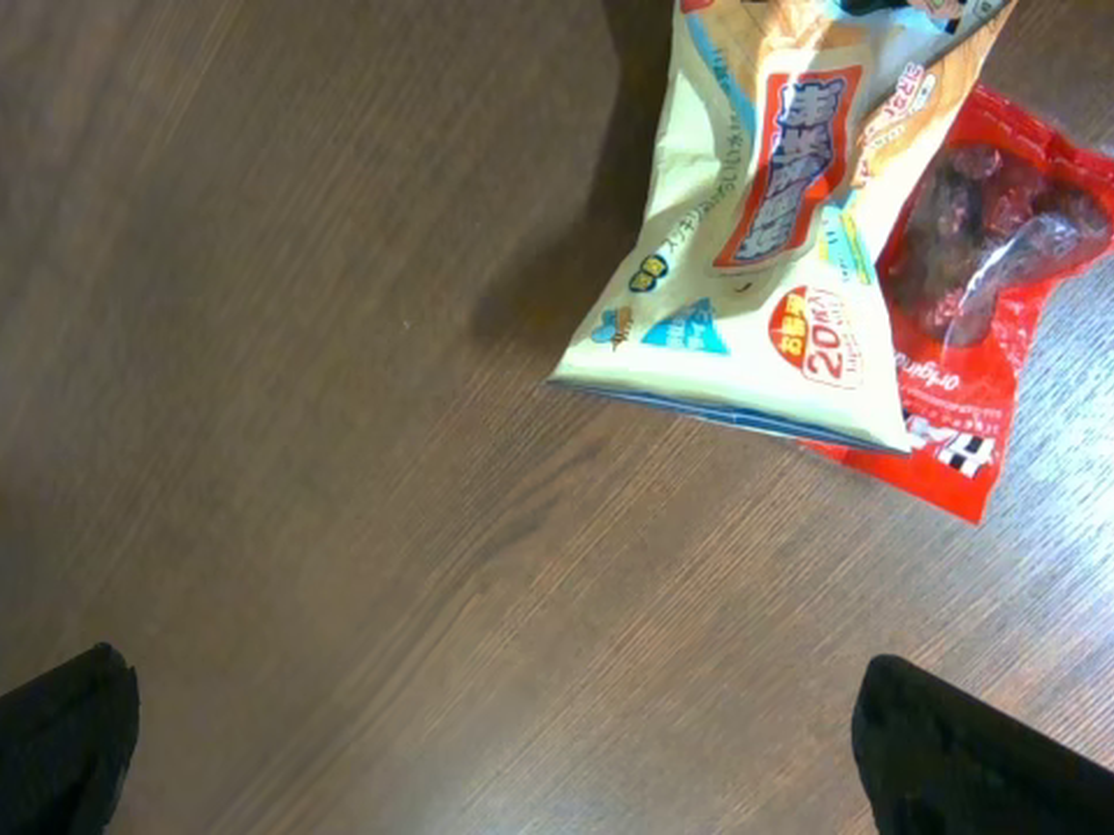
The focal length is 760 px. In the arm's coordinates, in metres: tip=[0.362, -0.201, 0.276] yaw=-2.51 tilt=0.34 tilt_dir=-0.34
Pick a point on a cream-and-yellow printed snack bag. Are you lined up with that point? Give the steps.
Cream-and-yellow printed snack bag: pixel (734, 335)
Spot straight below the gripper: (608, 402)
Offset right in the image ≈ 0.048 m
Offset up in the image ≈ 0.037 m
Image right, in the arm's axes = (cos(yaw), sin(yaw)) = (cos(-2.51), sin(-2.51)) = (-0.807, -0.590)
Image up, in the arm's axes = (-sin(yaw), cos(yaw)) = (0.590, -0.807)
Move = offset right × image right + offset up × image up = 0.048 × (-0.807, -0.590) + 0.037 × (0.590, -0.807) = (-0.017, -0.058) m
Goal = tip + move = (0.362, -0.201) + (-0.017, -0.058) = (0.345, -0.259) m
Length of the move = √((-0.017)² + (-0.058)²) = 0.060 m
Lined up (within 0.02 m)? 0.060 ≥ 0.02, so no
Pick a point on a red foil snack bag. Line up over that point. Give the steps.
Red foil snack bag: pixel (1026, 205)
Spot straight below the gripper: (608, 402)
Offset right in the image ≈ 0.156 m
Offset up in the image ≈ 0.086 m
Image right, in the arm's axes = (cos(yaw), sin(yaw)) = (cos(-2.51), sin(-2.51)) = (-0.807, -0.590)
Image up, in the arm's axes = (-sin(yaw), cos(yaw)) = (0.590, -0.807)
Move = offset right × image right + offset up × image up = 0.156 × (-0.807, -0.590) + 0.086 × (0.590, -0.807) = (-0.075, -0.161) m
Goal = tip + move = (0.362, -0.201) + (-0.075, -0.161) = (0.287, -0.362) m
Length of the move = √((-0.075)² + (-0.161)²) = 0.178 m
Lined up before the move (within 0.02 m)? 0.178 ≥ 0.02, so no
